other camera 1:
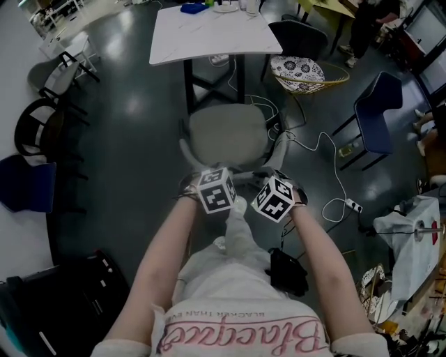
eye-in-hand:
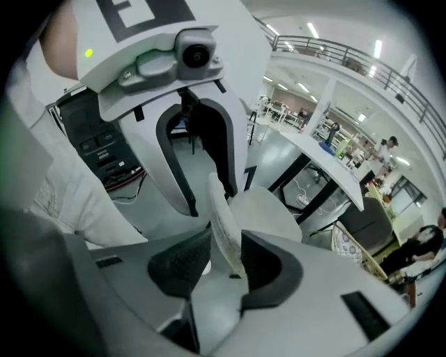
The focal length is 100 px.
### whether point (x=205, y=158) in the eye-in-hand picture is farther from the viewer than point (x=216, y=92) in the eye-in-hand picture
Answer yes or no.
Yes.

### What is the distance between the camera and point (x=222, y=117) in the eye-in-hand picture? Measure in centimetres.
10.0 cm.

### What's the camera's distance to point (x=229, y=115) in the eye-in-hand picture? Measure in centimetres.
10.2 cm.

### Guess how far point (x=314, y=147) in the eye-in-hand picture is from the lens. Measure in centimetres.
69.1 cm.

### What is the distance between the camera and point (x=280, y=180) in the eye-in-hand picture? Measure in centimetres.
92.4 cm.

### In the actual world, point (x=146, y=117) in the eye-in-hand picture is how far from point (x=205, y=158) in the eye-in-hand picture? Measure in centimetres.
152.7 cm.

